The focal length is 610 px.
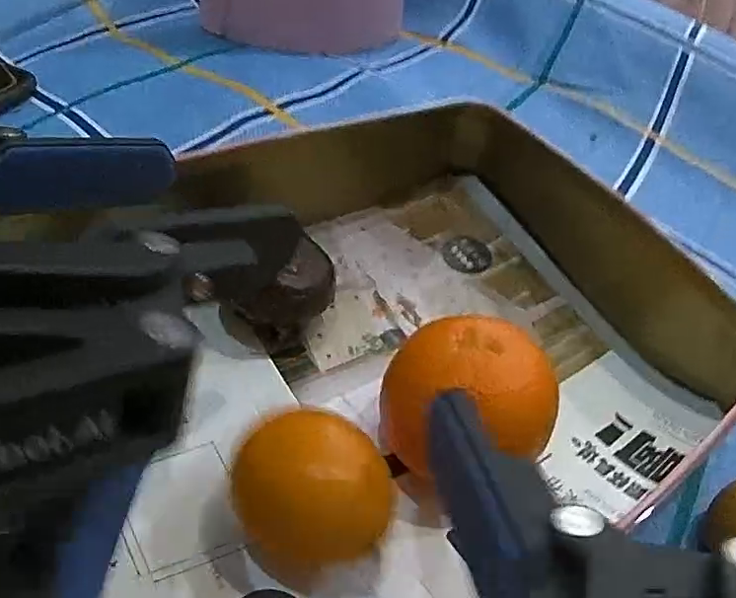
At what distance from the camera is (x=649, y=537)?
0.153 m

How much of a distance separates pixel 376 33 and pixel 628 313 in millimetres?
248

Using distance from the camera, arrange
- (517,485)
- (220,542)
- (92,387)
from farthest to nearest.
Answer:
(220,542)
(517,485)
(92,387)

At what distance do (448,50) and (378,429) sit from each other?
28.4 centimetres

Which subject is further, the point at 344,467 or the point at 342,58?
the point at 342,58

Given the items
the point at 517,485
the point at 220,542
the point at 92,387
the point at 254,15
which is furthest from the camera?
the point at 254,15

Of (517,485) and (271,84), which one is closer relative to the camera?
(517,485)

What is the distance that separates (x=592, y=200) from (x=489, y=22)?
0.773 feet

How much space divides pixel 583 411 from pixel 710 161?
20.9cm

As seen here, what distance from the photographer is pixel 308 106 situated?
0.288 meters

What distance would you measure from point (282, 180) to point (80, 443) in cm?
14.9

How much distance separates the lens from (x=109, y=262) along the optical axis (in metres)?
0.082

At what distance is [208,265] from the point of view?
0.111 metres

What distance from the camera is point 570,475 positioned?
0.163m

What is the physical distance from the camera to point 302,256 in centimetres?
18.0

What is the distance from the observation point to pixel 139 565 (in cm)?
12.7

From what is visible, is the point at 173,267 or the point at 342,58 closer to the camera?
the point at 173,267

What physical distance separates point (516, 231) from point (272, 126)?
0.119 metres

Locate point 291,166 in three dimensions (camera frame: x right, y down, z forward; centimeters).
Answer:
(-2.5, -4.4, 19.5)

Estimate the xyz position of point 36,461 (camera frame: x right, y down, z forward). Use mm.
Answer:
(-34, 18, 55)

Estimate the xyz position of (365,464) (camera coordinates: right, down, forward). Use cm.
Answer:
(0.0, 3.4, 12.3)

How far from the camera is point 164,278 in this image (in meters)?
0.086

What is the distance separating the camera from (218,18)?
0.340 meters
